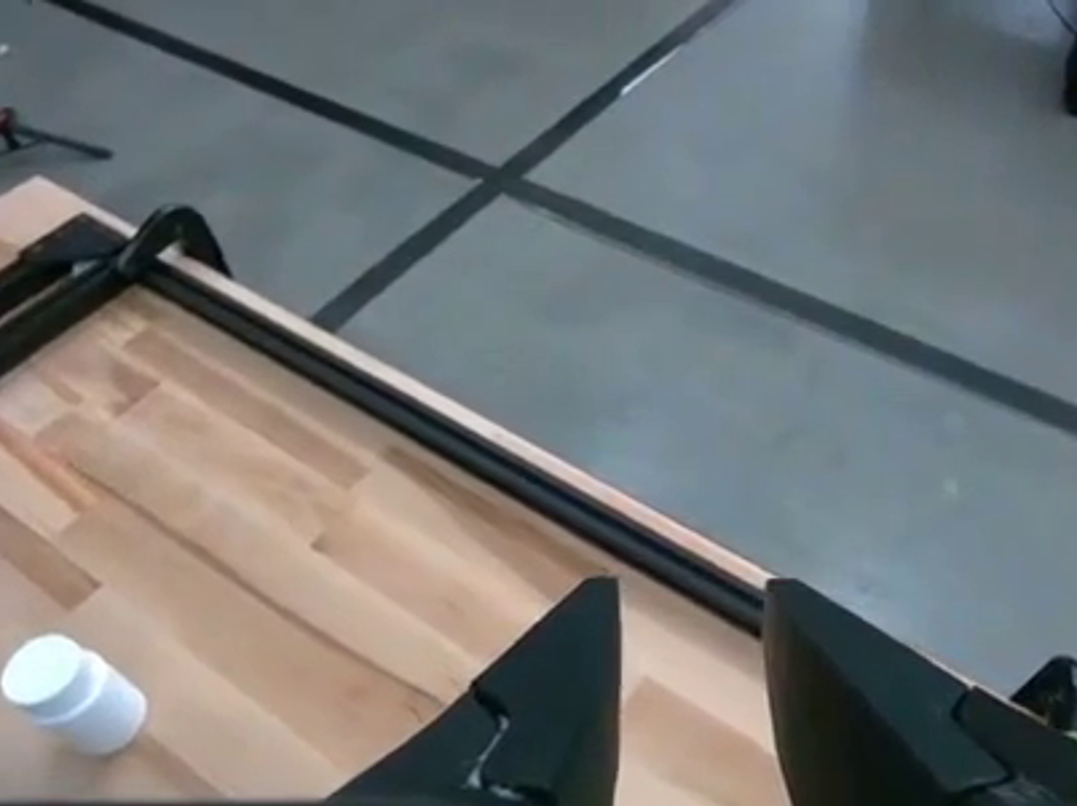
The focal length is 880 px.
Guess the length of the white bottle.
7 centimeters.

Could you tell me whether the white bottle would fit into a gap 3 centimeters wide? Reply YES or NO.
NO.

